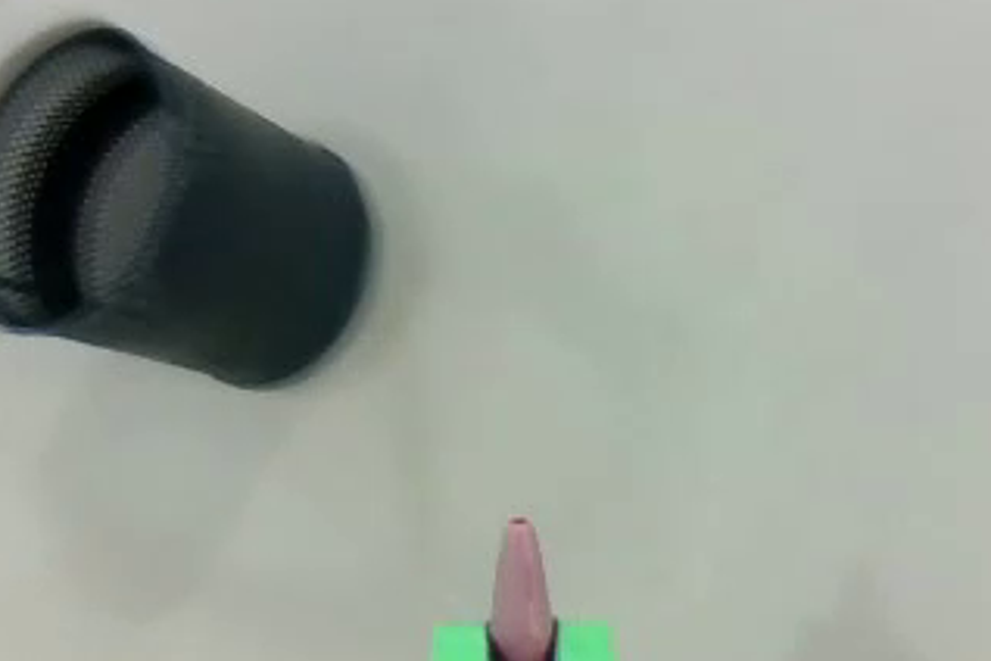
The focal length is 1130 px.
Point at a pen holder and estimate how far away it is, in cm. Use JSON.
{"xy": [219, 282], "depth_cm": 28.6}
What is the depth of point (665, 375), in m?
0.305
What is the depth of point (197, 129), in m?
0.267
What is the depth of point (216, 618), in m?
0.349
